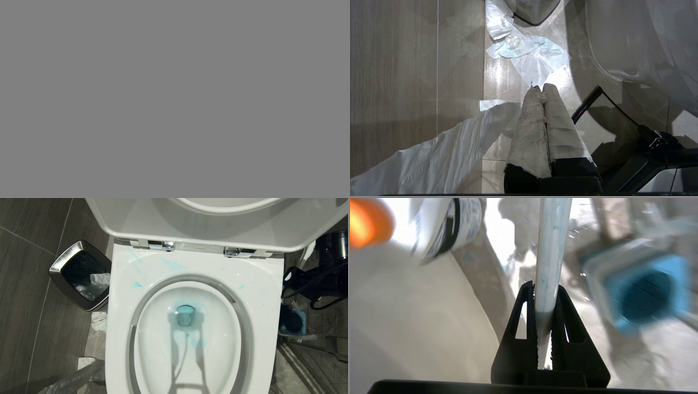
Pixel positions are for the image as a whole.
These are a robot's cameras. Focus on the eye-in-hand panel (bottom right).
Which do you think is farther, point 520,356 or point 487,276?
point 487,276

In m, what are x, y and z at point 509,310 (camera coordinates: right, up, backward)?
(-0.039, -0.036, -0.440)

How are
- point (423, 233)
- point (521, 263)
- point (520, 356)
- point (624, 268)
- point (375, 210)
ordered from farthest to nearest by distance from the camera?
point (521, 263)
point (624, 268)
point (423, 233)
point (375, 210)
point (520, 356)

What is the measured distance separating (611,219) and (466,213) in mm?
256

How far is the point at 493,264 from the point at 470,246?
6.0cm

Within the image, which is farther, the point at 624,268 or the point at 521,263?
the point at 521,263

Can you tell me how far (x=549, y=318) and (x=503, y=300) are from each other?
1.095ft

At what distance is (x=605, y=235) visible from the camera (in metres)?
0.33

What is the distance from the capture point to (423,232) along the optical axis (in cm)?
15.9

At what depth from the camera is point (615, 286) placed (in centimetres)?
23.9

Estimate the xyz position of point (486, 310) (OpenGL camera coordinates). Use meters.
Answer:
(-0.095, -0.038, -0.437)

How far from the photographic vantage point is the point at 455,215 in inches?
8.56

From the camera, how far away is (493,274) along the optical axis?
401 mm

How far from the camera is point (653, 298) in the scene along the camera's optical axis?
259 millimetres

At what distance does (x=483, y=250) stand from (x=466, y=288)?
9.2 centimetres

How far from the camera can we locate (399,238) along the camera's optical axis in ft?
0.45

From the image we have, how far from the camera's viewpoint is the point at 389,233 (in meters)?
0.13
